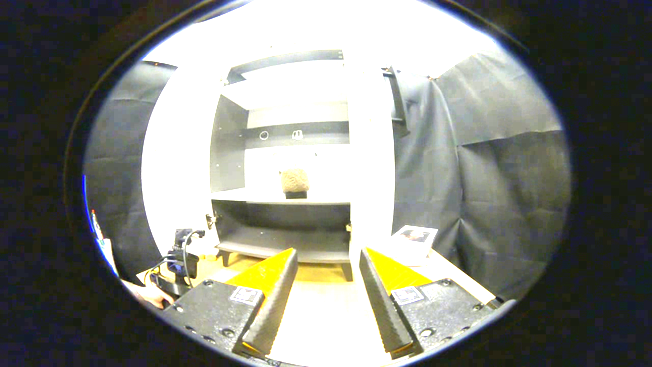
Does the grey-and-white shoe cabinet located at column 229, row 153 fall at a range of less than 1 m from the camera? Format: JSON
{"answer": true}
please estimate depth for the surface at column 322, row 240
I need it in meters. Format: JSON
{"answer_m": 0.536}
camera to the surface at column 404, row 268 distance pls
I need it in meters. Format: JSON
{"answer_m": 0.098}
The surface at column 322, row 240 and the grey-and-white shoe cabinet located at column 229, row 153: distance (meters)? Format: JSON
{"answer_m": 0.536}
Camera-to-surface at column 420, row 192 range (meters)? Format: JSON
{"answer_m": 0.887}
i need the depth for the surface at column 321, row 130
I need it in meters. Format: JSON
{"answer_m": 0.676}
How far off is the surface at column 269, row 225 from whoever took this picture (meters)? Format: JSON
{"answer_m": 0.682}
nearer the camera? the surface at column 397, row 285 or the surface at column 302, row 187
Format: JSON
{"answer": "surface at column 397, row 285"}
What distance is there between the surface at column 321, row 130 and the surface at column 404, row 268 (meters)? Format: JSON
{"answer_m": 0.681}
